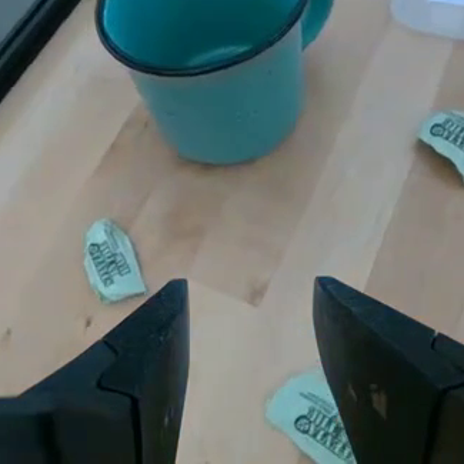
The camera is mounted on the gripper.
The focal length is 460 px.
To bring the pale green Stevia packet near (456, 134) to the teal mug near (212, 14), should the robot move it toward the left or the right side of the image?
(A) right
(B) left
B
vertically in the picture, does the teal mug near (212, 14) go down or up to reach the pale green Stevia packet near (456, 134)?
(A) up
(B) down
B
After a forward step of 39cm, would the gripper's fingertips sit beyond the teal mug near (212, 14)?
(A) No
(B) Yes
B
